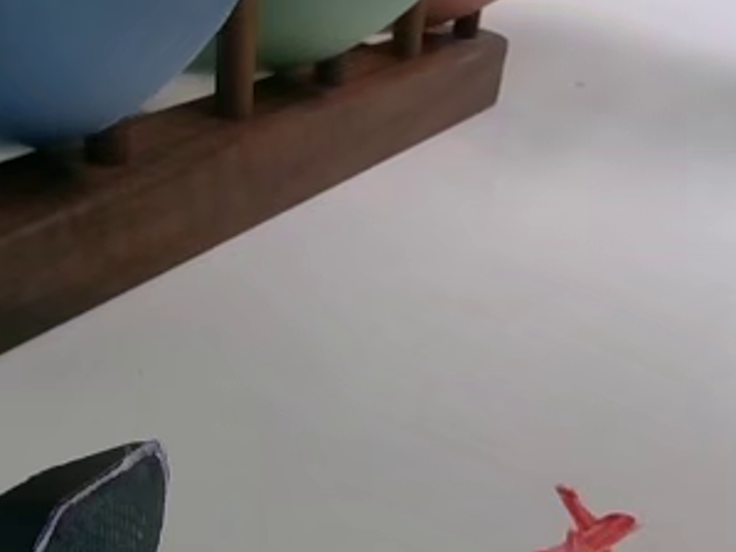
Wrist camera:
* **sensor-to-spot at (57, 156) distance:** 176 mm.
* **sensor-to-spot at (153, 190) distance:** 177 mm.
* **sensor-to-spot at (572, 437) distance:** 151 mm.
